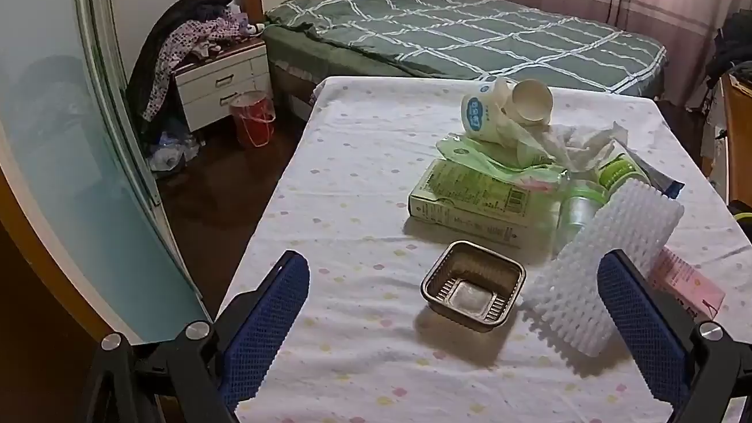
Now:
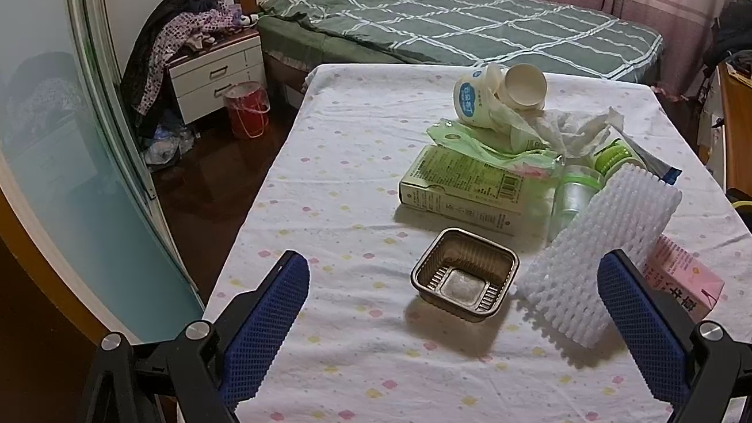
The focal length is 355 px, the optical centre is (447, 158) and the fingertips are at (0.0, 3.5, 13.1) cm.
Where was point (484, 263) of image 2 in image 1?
[491, 275]
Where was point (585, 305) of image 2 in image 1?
[589, 315]
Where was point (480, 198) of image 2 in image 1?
[488, 212]
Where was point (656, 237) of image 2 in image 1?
[659, 250]
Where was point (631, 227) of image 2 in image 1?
[635, 240]
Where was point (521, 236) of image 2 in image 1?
[528, 249]
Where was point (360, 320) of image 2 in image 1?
[371, 329]
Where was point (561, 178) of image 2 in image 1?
[567, 192]
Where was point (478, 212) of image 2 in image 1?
[486, 225]
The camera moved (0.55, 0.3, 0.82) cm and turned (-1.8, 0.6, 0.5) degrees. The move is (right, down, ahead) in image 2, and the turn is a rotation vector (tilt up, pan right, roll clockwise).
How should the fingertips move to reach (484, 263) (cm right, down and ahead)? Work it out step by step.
Match in image 1: (491, 275)
Lens distortion: small
Corrected for the turn = (491, 275) rotated by (1.8, -0.6, -0.5) degrees = (488, 262)
Shift in x = 488 - 484 = 4 px, too small to triangulate
Depth ≈ 28.8 cm
Right of the camera ≈ 3.1 cm
Down from the camera ≈ 8.8 cm
Offset = (right, down, depth) - fingertips = (3.1, 8.8, 28.8) - (0.0, 3.5, 13.1) = (3.1, 5.3, 15.7) cm
Between the fingers? no
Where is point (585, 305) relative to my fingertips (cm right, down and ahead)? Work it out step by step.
Match in image 1: (589, 315)
Lens distortion: too large to triangulate
Depth ≈ 23.8 cm
Right of the camera ≈ 10.5 cm
Down from the camera ≈ 11.2 cm
Offset = (right, down, depth) - fingertips = (10.5, 11.2, 23.8) - (0.0, 3.5, 13.1) = (10.5, 7.7, 10.7) cm
Between the fingers? no
